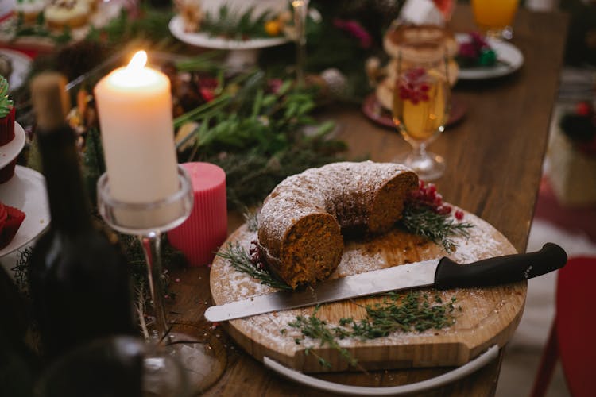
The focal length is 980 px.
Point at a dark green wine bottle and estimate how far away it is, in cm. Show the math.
Position in the image: (73, 242)
Edges: (47, 73), (87, 340)
Size in the image = sqrt((87 - 47)^2 + (340 - 73)^2) = 270 px
Physical size: about 21.2 cm
Distance from the camera = focal length * physical size / size in the image = 980 * 21.2 / 270 = 76.9 cm
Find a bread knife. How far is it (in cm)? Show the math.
Position in the image: (399, 281)
Edges: (205, 313), (564, 256)
Size in the image = sqrt((564 - 205)^2 + (313 - 256)^2) = 363 px
Physical size: about 35.4 cm
Distance from the camera = focal length * physical size / size in the image = 980 * 35.4 / 363 = 95.6 cm
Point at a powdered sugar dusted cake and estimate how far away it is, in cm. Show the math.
Position in the image: (327, 215)
Edges: (262, 255), (407, 167)
Size in the image = sqrt((407 - 262)^2 + (255 - 167)^2) = 170 px
Physical size: about 17.3 cm
Distance from the camera = focal length * physical size / size in the image = 980 * 17.3 / 170 = 99.7 cm
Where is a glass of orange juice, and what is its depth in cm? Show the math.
Position in the image: (421, 104)
Edges: (421, 42), (421, 179)
Size in the image = 179 - 42 = 137 px
Physical size: about 16.9 cm
Distance from the camera = focal length * physical size / size in the image = 980 * 16.9 / 137 = 120.9 cm
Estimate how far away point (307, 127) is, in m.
1.358
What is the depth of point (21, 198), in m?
0.982
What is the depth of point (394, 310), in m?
0.926
